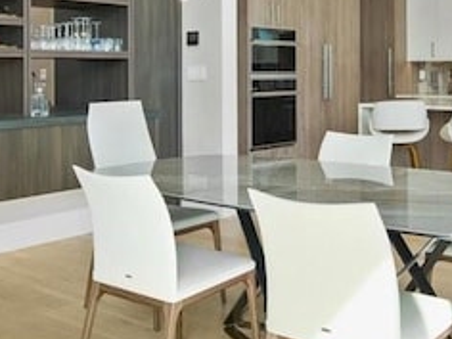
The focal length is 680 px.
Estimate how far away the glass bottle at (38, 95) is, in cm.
448.8
